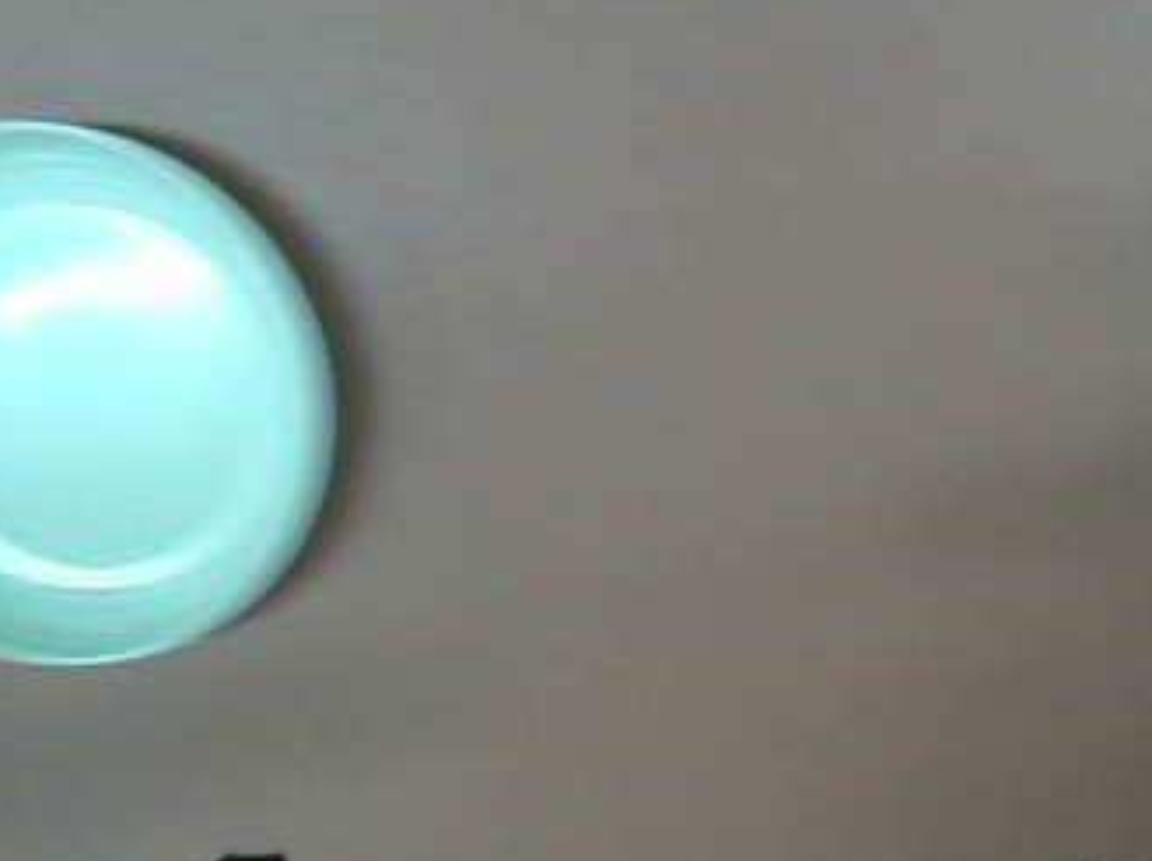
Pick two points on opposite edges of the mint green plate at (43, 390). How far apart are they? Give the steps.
Real size ≈ 20.0 cm
Edge pixels: (43, 124), (43, 663)
Apparent size = 663 - 124 = 539 px
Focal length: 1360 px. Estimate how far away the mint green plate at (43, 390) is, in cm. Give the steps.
Depth = focal length · real size / apparent size = 1360 · 20.0 / 539 = 50.5 cm
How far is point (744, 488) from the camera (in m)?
0.52
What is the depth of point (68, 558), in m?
0.52
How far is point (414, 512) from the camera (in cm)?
51.8
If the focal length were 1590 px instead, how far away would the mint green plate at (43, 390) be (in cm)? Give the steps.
Depth = focal length · real size / apparent size = 1590 · 20.0 / 539 = 59.0 cm
